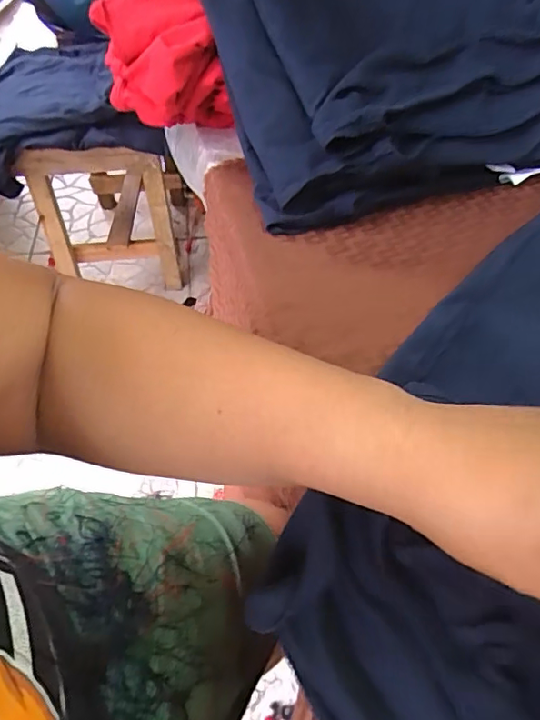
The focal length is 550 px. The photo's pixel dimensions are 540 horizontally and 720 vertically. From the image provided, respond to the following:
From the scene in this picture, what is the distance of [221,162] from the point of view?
0.54 m

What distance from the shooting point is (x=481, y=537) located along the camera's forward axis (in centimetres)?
19.1

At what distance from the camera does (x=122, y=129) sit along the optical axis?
96.3 cm

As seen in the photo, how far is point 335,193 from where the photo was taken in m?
0.44

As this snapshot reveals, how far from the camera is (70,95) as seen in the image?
1.01 meters

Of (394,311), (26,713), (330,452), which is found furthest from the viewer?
(394,311)

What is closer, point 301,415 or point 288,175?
point 301,415

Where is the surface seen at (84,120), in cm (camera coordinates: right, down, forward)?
(-34.0, -44.1, 97.9)

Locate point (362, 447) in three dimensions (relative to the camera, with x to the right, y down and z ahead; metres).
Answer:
(0.034, 0.032, 0.205)

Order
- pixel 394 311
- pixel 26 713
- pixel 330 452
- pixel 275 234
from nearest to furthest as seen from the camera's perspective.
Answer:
pixel 330 452, pixel 26 713, pixel 394 311, pixel 275 234

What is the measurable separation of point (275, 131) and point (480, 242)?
20.0 cm

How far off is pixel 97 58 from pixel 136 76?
681 mm

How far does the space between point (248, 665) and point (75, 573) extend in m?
0.16

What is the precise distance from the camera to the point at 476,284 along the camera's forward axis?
403 mm

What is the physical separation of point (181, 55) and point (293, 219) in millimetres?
205

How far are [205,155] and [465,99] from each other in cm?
26.0

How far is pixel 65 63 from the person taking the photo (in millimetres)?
1095

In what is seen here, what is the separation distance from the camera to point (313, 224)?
18.15 inches

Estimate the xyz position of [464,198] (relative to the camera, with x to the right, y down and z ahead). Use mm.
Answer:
(183, -152, 496)

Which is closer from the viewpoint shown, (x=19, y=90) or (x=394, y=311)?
(x=394, y=311)

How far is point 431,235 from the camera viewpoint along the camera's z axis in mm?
458

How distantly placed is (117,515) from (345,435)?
0.29 metres

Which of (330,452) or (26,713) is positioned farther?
(26,713)
